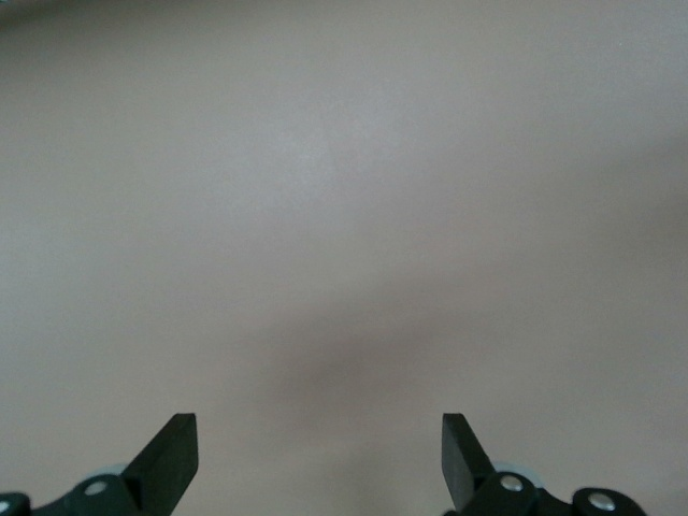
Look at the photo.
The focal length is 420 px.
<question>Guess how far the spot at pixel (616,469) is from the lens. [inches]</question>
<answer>24.6 in from the camera.</answer>
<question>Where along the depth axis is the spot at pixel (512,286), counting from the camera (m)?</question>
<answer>0.588 m, roughly.</answer>
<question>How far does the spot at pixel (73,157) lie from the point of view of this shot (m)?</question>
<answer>It's about 0.552 m away.</answer>
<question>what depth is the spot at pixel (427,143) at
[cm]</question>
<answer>That's 56.1 cm.</answer>
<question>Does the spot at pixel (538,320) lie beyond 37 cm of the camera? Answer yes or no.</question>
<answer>yes</answer>
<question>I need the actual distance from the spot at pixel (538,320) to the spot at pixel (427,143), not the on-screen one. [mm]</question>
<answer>About 297 mm apart.</answer>
